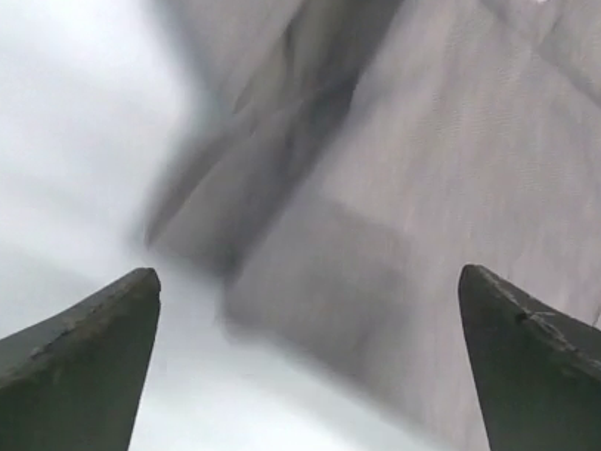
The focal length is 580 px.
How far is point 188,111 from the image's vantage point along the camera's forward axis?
0.201m

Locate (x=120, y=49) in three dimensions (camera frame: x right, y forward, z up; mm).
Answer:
(-61, 194, 60)

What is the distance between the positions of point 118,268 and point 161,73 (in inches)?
2.73

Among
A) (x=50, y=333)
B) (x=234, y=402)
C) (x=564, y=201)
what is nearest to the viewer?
(x=50, y=333)

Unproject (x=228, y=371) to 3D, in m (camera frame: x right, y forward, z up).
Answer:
(-0.027, 0.215, -0.054)

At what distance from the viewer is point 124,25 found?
0.193 m

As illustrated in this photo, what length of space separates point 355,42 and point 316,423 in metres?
0.144

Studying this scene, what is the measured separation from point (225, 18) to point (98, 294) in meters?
0.118

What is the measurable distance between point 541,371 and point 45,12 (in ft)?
0.594

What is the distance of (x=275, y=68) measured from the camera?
0.668 feet

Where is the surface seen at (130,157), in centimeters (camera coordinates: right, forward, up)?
(-5.8, 19.9, 2.4)

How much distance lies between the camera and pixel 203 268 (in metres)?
0.209

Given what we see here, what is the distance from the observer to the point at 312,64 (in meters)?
0.204

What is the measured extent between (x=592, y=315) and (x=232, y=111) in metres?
0.144

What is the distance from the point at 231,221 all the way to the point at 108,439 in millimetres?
100

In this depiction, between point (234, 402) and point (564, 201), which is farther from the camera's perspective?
point (234, 402)

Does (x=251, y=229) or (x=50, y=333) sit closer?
(x=50, y=333)

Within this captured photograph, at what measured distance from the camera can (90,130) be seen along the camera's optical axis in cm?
19.6

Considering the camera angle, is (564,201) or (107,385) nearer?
(107,385)

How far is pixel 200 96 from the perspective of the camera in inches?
7.91

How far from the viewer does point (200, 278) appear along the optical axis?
209mm

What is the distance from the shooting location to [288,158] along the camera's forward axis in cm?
20.1

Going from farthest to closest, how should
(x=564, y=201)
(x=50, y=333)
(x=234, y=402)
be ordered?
(x=234, y=402) → (x=564, y=201) → (x=50, y=333)
